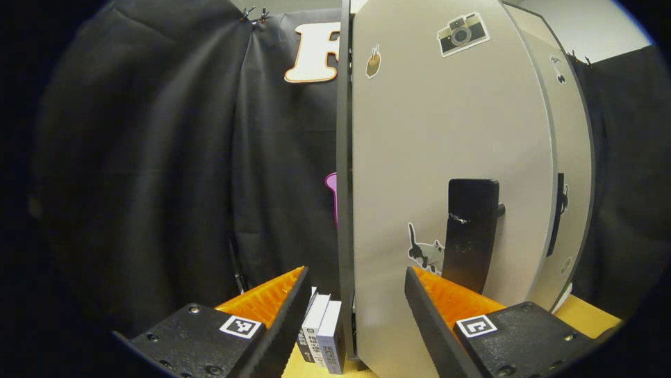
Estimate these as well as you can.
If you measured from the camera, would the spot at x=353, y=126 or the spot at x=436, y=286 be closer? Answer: spot at x=436, y=286
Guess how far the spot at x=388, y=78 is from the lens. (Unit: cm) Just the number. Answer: 21
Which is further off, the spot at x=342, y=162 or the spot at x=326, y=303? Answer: spot at x=326, y=303
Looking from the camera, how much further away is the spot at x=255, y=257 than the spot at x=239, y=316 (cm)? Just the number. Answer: 62
